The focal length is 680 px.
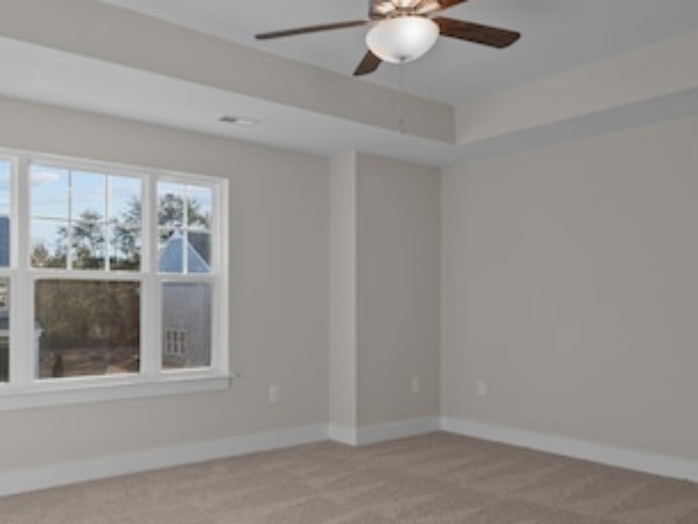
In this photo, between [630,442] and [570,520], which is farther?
[630,442]

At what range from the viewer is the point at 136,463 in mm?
4397

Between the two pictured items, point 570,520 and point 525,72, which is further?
point 525,72

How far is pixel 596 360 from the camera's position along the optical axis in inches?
211

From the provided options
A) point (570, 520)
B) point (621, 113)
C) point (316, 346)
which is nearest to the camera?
point (570, 520)

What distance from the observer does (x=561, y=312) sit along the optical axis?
557cm

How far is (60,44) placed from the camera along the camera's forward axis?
3.19 m

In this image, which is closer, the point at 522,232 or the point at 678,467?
the point at 678,467

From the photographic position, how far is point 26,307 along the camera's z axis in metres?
3.97

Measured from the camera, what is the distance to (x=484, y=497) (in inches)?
165

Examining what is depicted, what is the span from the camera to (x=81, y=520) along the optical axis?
3418 millimetres

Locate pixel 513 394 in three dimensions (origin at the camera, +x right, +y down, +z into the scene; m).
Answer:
(1.30, 1.08, 5.80)

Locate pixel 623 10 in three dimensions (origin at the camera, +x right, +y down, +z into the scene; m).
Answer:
(1.40, -1.31, 3.81)

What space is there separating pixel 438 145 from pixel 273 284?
1677mm

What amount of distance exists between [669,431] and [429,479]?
172 centimetres

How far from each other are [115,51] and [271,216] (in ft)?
7.01

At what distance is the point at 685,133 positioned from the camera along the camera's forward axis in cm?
496

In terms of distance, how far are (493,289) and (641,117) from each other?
1765 mm

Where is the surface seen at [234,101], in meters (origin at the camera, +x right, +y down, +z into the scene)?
(-0.72, -0.98, 4.14)

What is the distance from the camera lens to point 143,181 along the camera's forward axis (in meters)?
4.61

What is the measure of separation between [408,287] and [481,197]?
98 cm

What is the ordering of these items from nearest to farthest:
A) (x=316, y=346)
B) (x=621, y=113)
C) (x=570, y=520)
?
(x=570, y=520) < (x=621, y=113) < (x=316, y=346)

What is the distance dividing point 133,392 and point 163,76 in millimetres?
2100
